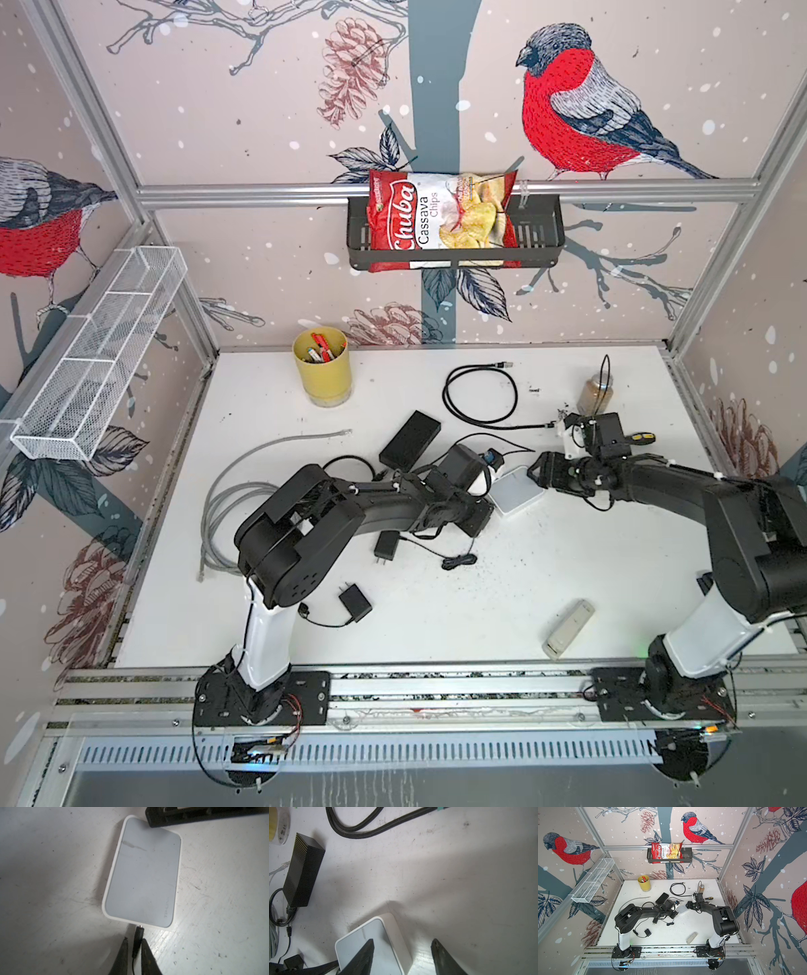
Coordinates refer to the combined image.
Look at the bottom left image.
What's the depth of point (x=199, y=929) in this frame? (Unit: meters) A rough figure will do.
0.12 meters
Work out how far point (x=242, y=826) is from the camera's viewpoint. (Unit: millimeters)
169 millimeters
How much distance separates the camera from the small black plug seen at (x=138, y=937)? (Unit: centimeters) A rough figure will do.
9 centimeters
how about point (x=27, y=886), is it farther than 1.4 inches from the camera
yes
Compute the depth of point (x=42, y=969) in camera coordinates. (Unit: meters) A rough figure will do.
0.08 meters
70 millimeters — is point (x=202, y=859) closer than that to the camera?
no
